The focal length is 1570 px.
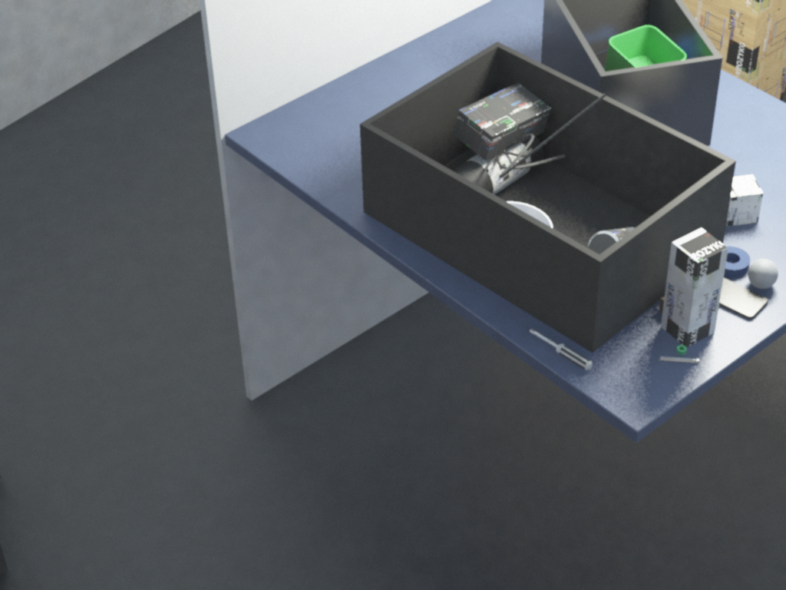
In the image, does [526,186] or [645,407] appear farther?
[526,186]

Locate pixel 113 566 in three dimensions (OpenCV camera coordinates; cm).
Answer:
(-63.6, 61.7, 355.7)

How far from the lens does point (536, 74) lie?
3.193 m

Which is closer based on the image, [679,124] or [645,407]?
[645,407]

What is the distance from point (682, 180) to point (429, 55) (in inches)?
32.19

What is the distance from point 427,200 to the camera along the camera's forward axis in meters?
3.008

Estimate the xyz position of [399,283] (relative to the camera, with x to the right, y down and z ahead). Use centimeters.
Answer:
(1.7, -3.1, 411.9)

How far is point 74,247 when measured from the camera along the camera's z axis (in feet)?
14.450

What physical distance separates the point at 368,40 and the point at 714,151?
95.3cm

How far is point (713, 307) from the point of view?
9.347 feet

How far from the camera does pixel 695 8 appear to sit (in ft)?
14.900

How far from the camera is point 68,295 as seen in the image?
13.957 feet

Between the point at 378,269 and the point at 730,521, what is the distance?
1087 mm

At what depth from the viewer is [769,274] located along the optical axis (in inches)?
116.20

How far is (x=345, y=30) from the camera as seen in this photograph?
3.494 m

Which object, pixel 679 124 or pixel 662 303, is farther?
pixel 679 124

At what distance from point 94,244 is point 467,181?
1.805 metres
